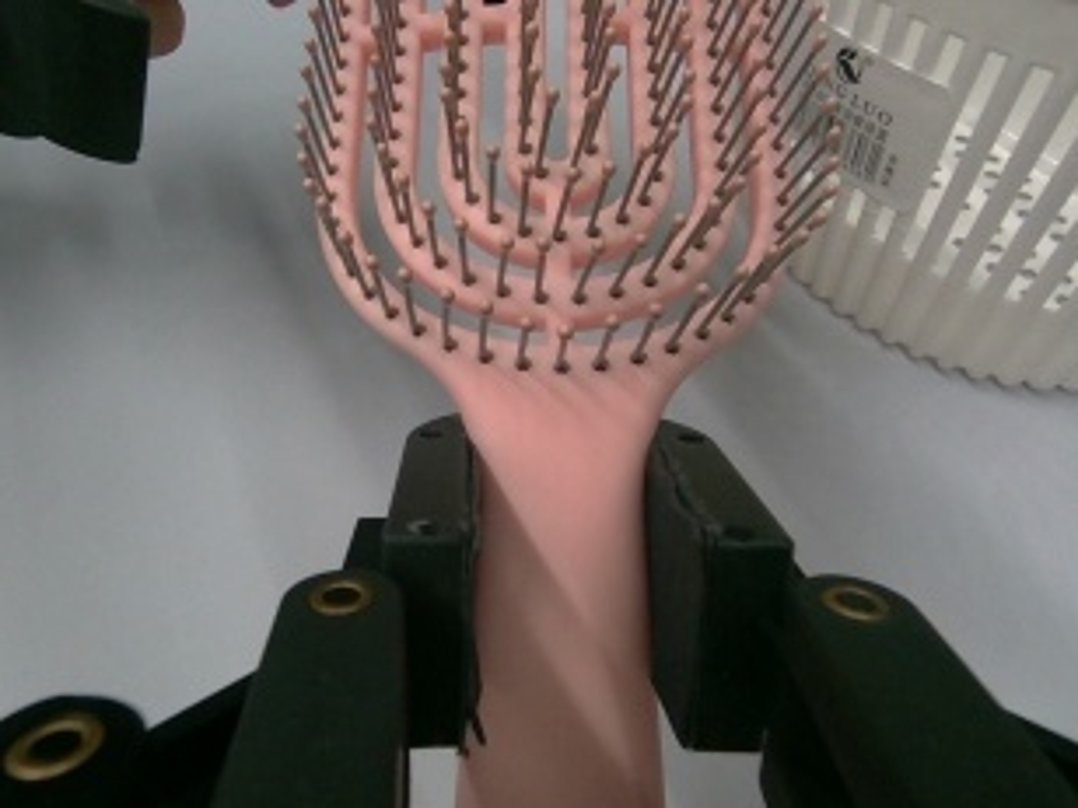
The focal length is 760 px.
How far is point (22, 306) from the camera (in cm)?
25.4
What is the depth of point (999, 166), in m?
0.147
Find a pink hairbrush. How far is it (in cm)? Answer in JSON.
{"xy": [526, 278], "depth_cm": 9.1}
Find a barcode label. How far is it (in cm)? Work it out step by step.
Location: (897, 113)
Edge pixels: (844, 177), (898, 67)
Apparent span = sqrt((898 - 844)^2 + (177 - 67)^2) = 123 px
Actual span ≈ 2.7 cm
Distance = focal length * actual span / apparent span = 760 * 2.7 / 123 = 16.7 cm
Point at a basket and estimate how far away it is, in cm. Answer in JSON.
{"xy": [1037, 267], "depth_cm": 16.0}
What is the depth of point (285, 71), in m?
0.318
